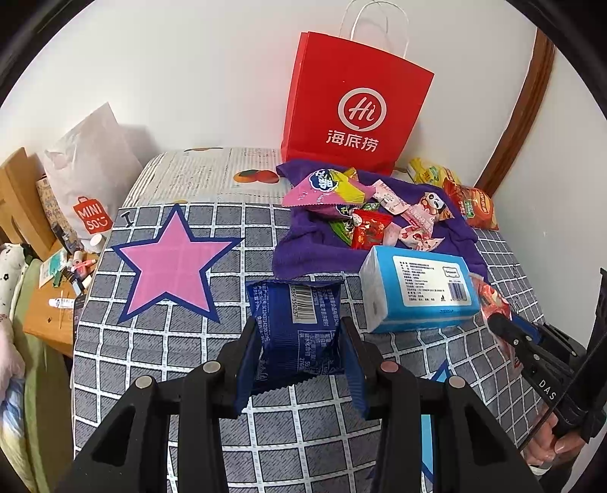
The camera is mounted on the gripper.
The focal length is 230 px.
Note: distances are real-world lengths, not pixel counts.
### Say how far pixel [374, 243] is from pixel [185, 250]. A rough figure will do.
25 cm.

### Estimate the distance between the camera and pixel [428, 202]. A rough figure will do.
36 cm.

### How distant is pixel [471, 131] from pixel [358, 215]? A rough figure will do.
56 cm.

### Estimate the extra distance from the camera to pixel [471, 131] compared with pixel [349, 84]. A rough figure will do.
18 cm.

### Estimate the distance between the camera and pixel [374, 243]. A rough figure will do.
29 cm.

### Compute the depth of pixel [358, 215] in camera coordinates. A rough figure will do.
29 cm.

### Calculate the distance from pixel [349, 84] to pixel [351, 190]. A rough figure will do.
19 cm.

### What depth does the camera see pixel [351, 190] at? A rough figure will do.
27 cm.

